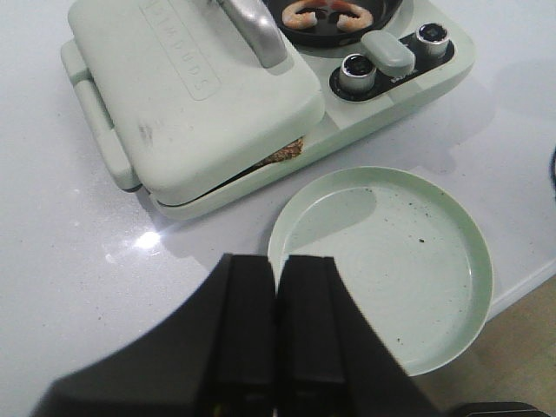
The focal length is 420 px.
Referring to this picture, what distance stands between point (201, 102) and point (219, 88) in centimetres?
1.9

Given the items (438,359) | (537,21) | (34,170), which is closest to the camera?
(438,359)

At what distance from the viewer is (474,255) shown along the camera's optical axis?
0.365m

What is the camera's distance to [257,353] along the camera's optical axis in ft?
0.248

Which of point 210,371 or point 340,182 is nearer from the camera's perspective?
point 210,371

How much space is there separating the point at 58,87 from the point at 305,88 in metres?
0.337

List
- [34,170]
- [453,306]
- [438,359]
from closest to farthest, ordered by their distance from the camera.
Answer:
[438,359], [453,306], [34,170]

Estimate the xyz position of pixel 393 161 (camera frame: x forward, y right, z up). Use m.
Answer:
(0.430, 0.115, 0.028)

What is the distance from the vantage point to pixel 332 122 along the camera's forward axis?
1.273 ft

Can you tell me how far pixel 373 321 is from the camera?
13.69 inches

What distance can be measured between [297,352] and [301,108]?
10.86 inches

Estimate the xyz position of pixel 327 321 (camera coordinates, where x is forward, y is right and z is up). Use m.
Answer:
(0.084, 0.010, -0.026)

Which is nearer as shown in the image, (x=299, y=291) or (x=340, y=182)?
(x=299, y=291)

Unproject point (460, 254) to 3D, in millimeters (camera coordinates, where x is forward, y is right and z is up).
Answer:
(371, 157, -57)

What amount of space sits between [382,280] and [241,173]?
0.151m

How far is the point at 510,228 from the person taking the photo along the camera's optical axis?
0.386m

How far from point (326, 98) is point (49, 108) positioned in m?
0.323

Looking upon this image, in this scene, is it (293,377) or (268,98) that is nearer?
(293,377)

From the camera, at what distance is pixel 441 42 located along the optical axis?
0.402 m

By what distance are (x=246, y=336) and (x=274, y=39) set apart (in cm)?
29.0

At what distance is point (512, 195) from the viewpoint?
40.3 centimetres

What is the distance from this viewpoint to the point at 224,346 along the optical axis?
77 millimetres

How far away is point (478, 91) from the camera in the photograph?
0.469 metres
